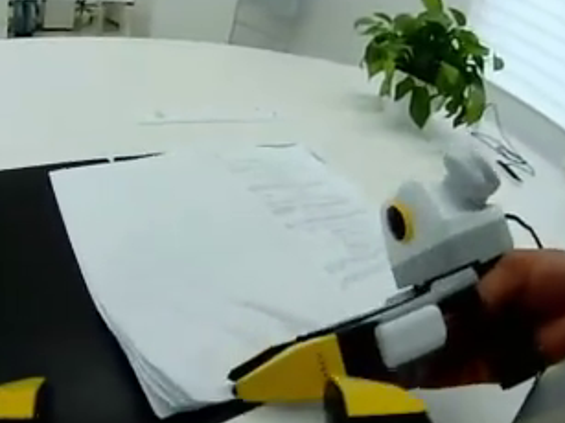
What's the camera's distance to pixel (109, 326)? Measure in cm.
23.9 centimeters.
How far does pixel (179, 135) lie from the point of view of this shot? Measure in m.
0.520 meters.
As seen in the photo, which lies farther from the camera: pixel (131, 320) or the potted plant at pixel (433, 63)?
The potted plant at pixel (433, 63).
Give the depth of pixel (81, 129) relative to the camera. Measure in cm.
45.4 centimeters.
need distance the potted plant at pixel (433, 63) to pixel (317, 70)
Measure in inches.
18.8 inches.
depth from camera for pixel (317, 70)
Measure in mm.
1246 millimeters.
